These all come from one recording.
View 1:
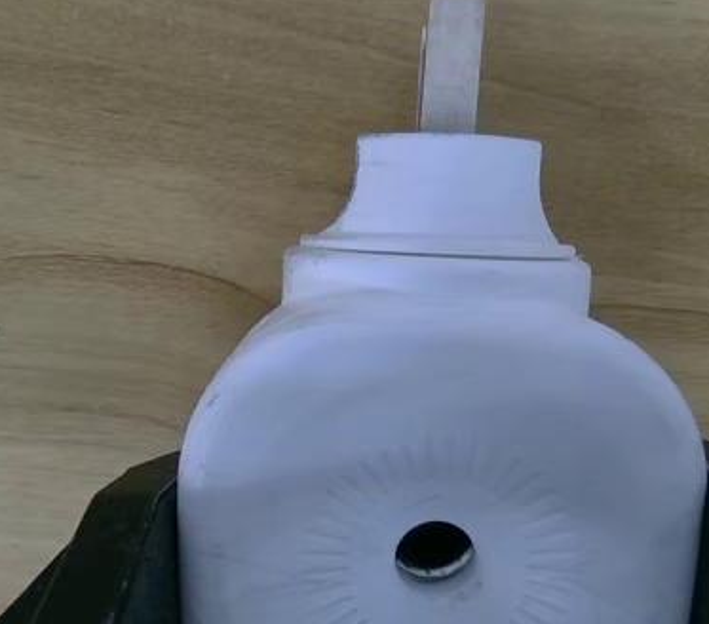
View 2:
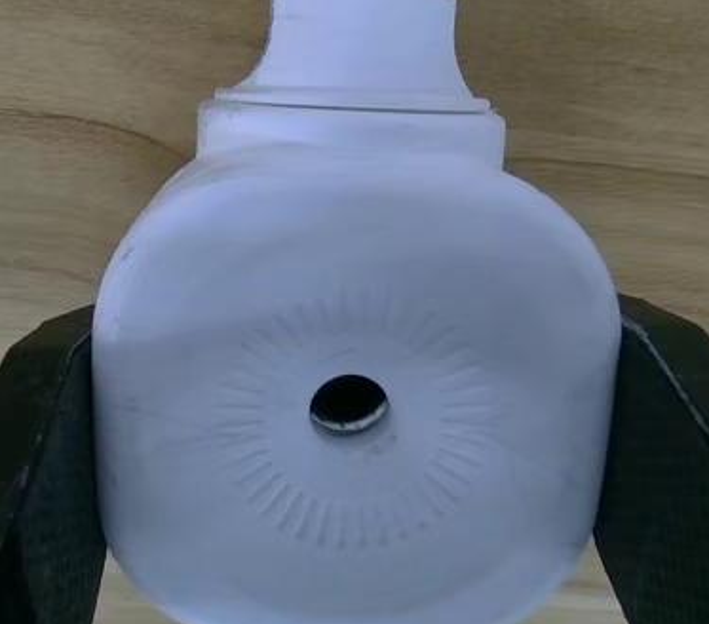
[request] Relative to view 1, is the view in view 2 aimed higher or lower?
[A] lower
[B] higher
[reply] A
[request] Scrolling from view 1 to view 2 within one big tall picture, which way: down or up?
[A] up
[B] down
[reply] B
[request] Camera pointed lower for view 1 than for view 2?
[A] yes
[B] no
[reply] B
